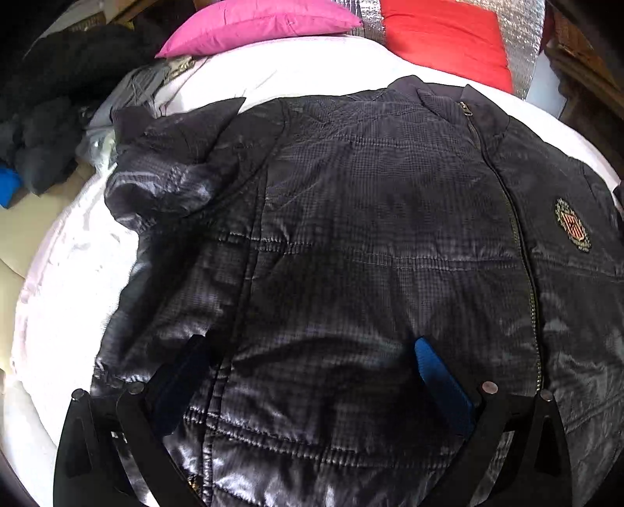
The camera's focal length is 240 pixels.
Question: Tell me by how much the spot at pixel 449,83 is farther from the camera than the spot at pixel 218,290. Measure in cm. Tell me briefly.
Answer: 11.3 cm more distance.

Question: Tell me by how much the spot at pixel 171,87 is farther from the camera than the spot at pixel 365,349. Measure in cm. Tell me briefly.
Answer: 21.3 cm more distance.

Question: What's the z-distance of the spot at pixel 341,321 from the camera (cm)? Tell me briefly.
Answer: Depth: 10.7 cm.

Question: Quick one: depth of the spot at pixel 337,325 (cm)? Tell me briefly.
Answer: Roughly 10.6 cm.

